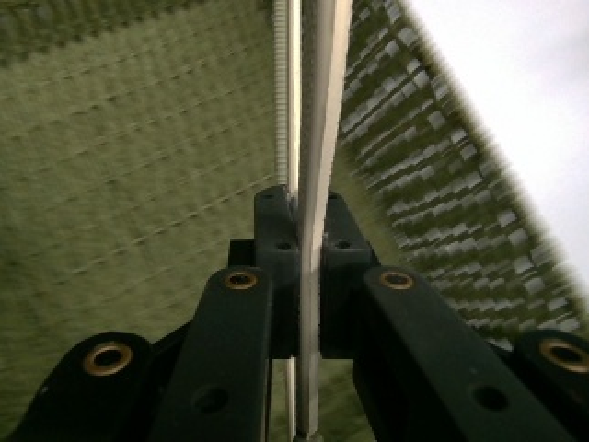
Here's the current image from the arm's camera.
(1) Depth of the surface at x=129, y=286 from the viewer?
Solution: 10.0 inches.
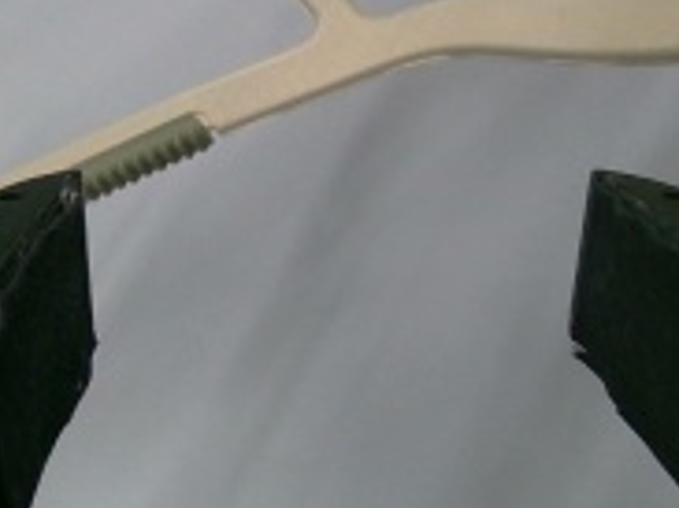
(2) Depth of the surface at x=443, y=157 from the viewer?
Solution: 8.6 inches.
